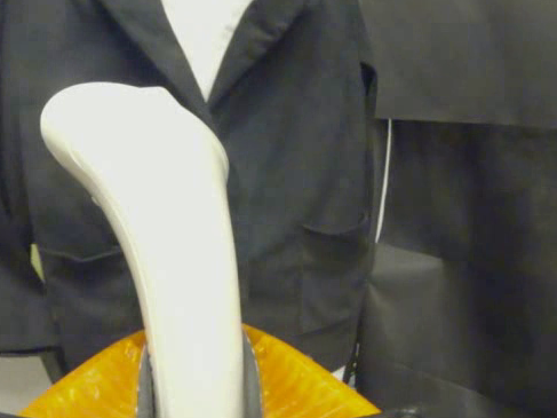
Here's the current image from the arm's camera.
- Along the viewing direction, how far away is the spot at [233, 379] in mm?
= 105
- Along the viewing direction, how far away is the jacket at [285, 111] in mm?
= 359
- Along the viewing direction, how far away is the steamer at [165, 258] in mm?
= 114
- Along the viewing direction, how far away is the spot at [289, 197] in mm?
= 373
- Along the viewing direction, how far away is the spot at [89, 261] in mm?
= 280
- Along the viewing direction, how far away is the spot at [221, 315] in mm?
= 114
